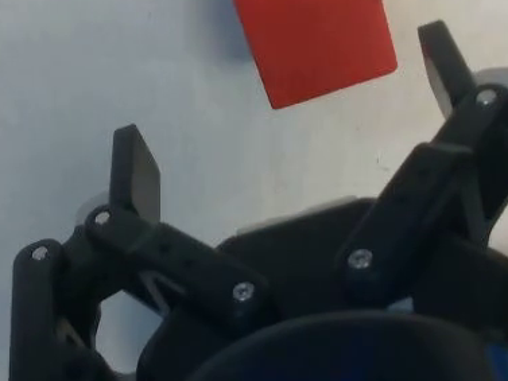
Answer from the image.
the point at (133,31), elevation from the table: 0.0 centimeters
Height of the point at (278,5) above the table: 5.2 centimeters
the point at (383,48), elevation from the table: 5.2 centimeters
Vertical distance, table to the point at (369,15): 5.2 centimeters
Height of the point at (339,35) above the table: 5.2 centimeters
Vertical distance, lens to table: 32.9 centimeters
